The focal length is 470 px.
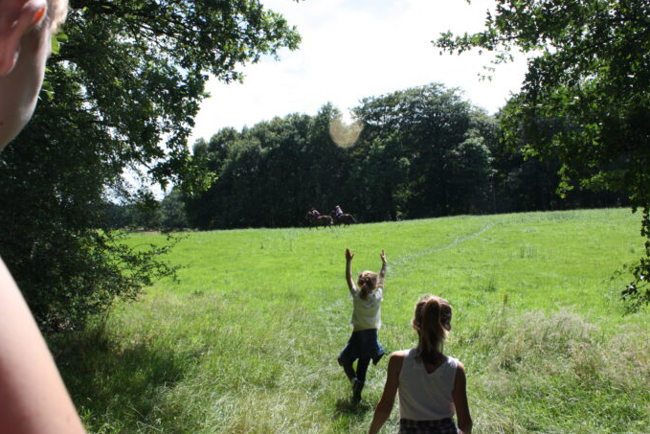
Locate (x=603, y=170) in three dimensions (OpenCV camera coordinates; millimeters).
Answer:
(3423, -577, 5738)

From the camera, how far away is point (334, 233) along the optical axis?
32927 mm

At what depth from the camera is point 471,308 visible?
13015 mm

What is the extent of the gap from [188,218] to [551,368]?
7158 cm

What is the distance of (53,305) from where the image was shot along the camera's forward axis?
23.0 ft

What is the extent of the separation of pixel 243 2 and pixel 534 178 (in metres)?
62.1

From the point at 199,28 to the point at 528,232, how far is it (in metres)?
26.3

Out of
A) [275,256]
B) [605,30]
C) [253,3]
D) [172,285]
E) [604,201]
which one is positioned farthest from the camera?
[604,201]

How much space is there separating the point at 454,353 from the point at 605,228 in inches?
966

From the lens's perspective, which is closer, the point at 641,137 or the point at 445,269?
the point at 641,137

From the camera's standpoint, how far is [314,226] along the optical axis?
42.3 metres

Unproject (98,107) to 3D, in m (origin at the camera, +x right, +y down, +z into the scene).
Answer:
(-3.46, -1.66, 7.06)

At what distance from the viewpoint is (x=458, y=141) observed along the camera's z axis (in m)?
68.4

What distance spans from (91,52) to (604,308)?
1345 cm

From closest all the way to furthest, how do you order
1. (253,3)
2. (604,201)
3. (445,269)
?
(253,3) < (445,269) < (604,201)

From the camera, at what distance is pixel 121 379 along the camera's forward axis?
631 cm

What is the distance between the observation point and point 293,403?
21.0 ft

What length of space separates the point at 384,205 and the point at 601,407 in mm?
59879

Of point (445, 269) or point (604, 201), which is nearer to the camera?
point (445, 269)

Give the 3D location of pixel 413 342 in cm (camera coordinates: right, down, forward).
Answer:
(177, 252, 942)

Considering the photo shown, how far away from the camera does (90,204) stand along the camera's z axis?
756cm

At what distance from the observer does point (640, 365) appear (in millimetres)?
7037

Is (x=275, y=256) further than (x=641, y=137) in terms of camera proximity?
Yes
